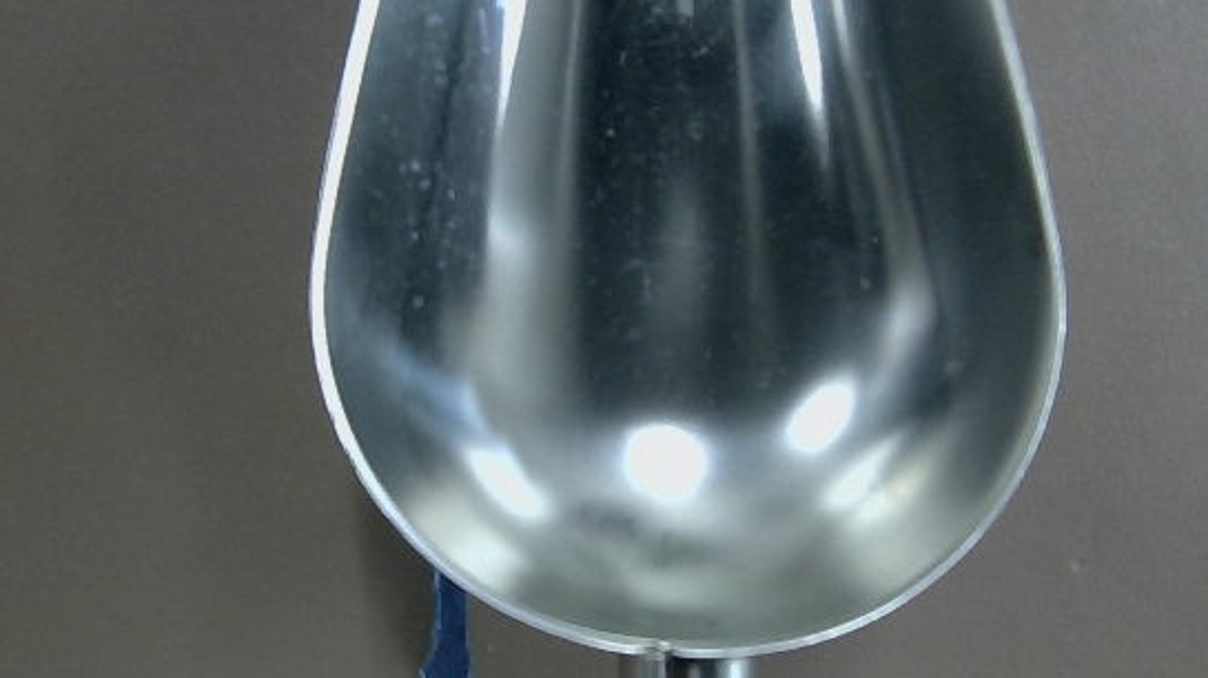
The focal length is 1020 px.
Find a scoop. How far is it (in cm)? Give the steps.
Pixel: (690, 322)
Edges: (340, 434), (1040, 434)
Size in pixels = 1040 − 340 = 700 px
Actual size ≈ 9.6 cm
Distance from the camera = focal length × actual size ÷ size in pixels = 1020 × 9.6 ÷ 700 = 14.0 cm
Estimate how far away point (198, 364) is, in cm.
18.6
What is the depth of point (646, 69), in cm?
15.4
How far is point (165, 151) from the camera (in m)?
0.181
